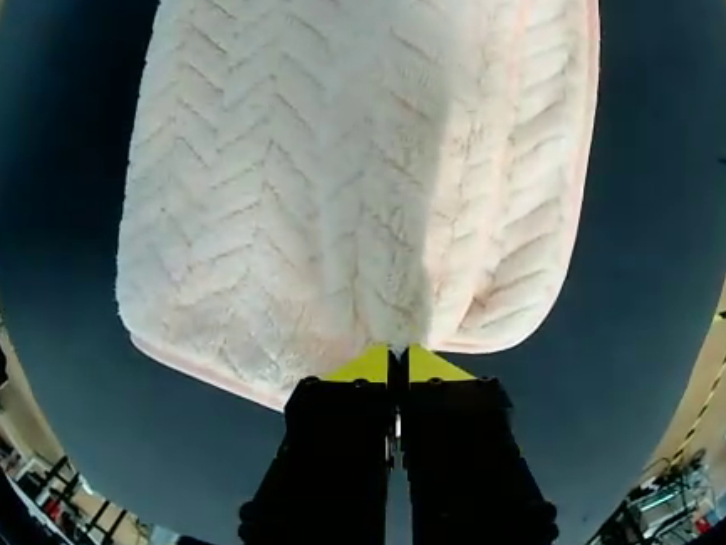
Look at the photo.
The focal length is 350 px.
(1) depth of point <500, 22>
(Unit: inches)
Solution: 4.6 inches.
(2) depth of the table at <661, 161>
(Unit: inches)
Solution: 5.7 inches.
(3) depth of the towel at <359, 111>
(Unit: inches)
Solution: 5.4 inches.
